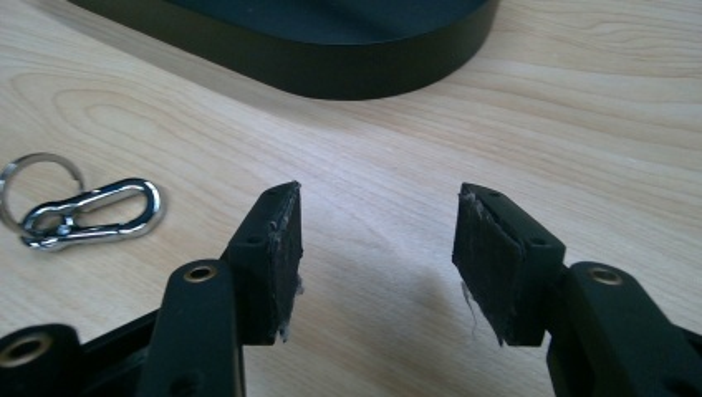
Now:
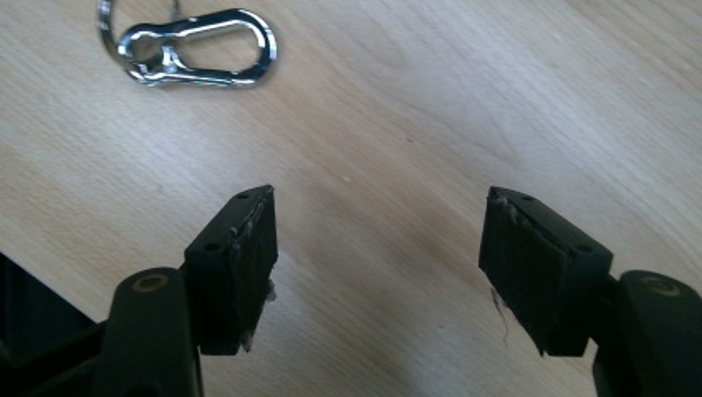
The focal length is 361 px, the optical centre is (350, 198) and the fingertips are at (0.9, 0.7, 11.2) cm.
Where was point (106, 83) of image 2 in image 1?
[2, 259]
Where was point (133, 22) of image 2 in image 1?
[35, 204]
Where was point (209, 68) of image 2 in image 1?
[99, 224]
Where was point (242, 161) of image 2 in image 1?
[127, 303]
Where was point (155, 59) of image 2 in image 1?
[52, 228]
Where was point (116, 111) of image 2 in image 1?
[8, 283]
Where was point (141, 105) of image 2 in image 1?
[34, 272]
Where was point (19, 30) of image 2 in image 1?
out of view
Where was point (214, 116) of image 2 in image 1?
[103, 267]
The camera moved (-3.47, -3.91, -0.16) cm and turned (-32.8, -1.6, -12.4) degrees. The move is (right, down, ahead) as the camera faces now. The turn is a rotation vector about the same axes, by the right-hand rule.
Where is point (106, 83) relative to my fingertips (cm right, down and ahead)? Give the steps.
Match in image 1: (2, 259)
Lens distortion: small
With the camera's turn undone = (2, 259) rotated by (32.8, 1.6, 12.4) degrees = (-7, -43)
Parallax in y = -43 - 83 = -126 px
Pixels from centre = -43 - 198 = -241 px
Depth = (focal length * move down - pixels from centre * move ahead) / parallax = (361 * (-3.91) - (-241) * (-0.16)) / (-126) = (-1411.51 - 38.56) / (-126) = -1450.07 / (-126) = 11.5 cm
Right of the camera = (x - centre x) * depth / focal length = (106 - 350) * 11.5 / 361 = -7.8 cm
Down from the camera = (y - centre y) * depth / focal length = (83 - 198) * 11.5 / 361 = -3.7 cm
Offset = (right, down, depth) - fingertips = (-7.8, -3.7, 11.5) - (0.9, 0.7, 11.2) = (-8.7, -4.4, 0.3) cm
Between the fingers? no
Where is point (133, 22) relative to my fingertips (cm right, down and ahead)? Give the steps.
Match in image 1: (35, 204)
Lens distortion: small
With the camera's turn undone = (35, 204) rotated by (32.8, 1.6, 12.4) degrees = (11, -112)
Parallax in y = -112 - 22 = -134 px
Pixels from centre = -112 - 198 = -310 px
Depth = (focal length * move down - pixels from centre * move ahead) / parallax = (361 * (-3.91) - (-310) * (-0.16)) / (-134) = (-1411.51 - 49.6) / (-134) = -1461.11 / (-134) = 10.9 cm
Right of the camera = (x - centre x) * depth / focal length = (133 - 350) * 10.9 / 361 = -6.6 cm
Down from the camera = (y - centre y) * depth / focal length = (22 - 198) * 10.9 / 361 = -5.3 cm
Offset = (right, down, depth) - fingertips = (-6.6, -5.3, 10.9) - (0.9, 0.7, 11.2) = (-7.5, -6.0, -0.3) cm
Between the fingers? no
